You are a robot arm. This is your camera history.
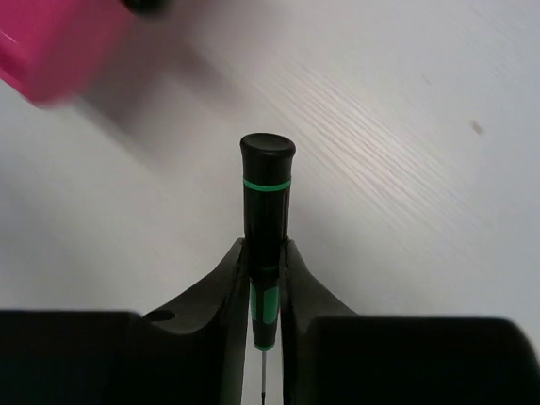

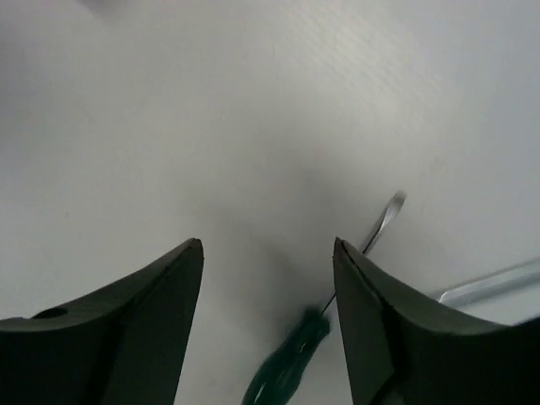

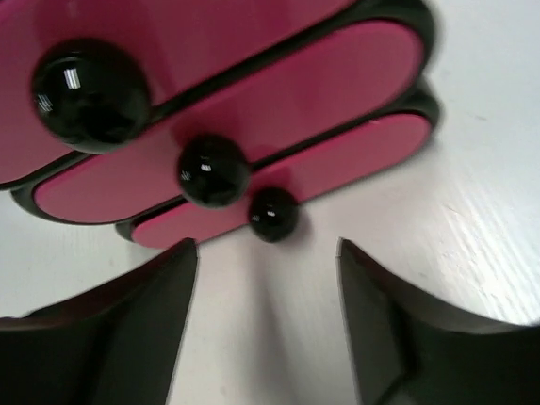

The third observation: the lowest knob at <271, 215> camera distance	20 centimeters
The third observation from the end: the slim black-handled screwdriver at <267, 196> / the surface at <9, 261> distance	38 centimeters
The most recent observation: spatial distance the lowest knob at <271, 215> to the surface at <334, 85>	8 centimeters
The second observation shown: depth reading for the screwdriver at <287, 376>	26 centimeters
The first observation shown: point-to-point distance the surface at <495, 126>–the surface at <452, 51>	7 centimeters
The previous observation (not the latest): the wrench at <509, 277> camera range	24 centimeters
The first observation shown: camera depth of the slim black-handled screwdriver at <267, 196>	12 centimeters
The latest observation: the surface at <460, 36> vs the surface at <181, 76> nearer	The surface at <181, 76>
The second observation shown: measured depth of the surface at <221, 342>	29 centimeters
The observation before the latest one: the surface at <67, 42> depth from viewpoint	27 centimeters
